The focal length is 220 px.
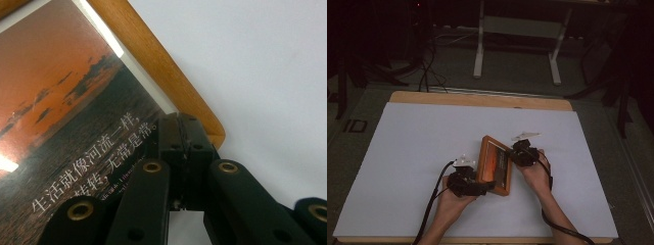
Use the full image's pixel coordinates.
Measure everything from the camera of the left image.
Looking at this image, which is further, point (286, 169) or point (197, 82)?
point (197, 82)

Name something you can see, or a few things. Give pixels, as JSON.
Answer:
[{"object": "wooden rail", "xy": [158, 65]}]

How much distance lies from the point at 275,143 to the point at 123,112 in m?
0.093

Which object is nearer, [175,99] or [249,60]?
[175,99]

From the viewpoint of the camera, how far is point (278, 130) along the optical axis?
0.140 meters

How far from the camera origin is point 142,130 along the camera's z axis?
0.429 ft

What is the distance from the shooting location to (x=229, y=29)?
0.179m

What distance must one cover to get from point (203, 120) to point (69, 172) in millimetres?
80

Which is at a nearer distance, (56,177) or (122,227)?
(122,227)

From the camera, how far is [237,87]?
15.5 centimetres

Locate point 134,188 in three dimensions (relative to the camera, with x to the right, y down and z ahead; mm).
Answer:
(-8, 19, 62)

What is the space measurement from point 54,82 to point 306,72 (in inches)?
6.54

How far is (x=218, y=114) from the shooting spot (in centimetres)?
14.3

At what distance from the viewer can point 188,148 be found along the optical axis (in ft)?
0.263

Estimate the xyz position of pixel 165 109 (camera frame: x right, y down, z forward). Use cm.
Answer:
(0.1, -0.8, 14.0)

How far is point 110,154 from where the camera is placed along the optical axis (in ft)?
0.397

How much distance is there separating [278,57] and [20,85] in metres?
0.170

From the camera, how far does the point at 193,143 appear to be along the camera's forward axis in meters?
0.082
